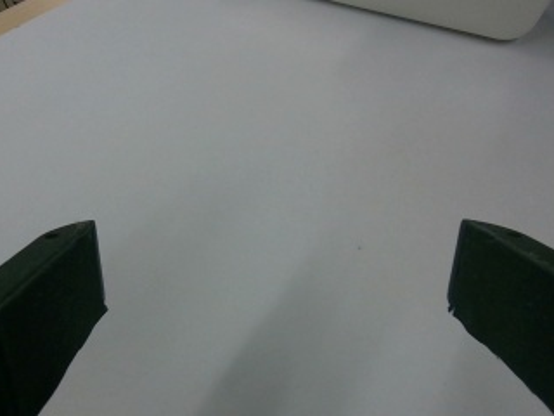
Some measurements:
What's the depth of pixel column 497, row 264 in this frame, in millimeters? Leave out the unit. 84
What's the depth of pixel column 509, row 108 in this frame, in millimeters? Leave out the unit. 259
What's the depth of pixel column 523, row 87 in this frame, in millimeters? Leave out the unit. 273
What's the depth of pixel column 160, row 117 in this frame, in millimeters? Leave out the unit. 250
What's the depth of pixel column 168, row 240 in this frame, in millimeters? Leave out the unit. 189
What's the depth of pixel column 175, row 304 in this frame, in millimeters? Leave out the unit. 168
